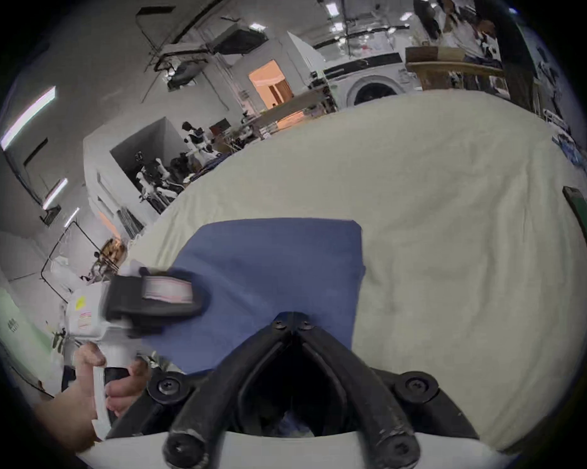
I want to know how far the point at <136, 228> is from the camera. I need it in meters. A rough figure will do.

I'd estimate 3.03 meters.

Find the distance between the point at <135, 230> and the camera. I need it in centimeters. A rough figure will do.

Looks like 301 centimeters.

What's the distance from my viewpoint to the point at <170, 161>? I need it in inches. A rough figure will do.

174 inches from the camera.

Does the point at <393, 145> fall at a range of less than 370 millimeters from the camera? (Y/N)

Y

